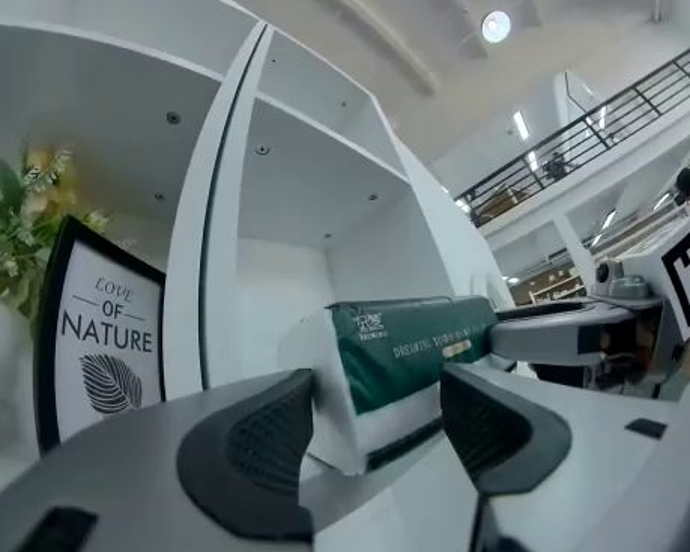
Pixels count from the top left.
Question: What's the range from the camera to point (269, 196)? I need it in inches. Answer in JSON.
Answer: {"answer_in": 12.7}

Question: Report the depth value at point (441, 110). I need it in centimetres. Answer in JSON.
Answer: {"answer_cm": 384.3}

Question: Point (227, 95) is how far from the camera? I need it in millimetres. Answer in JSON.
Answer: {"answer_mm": 160}

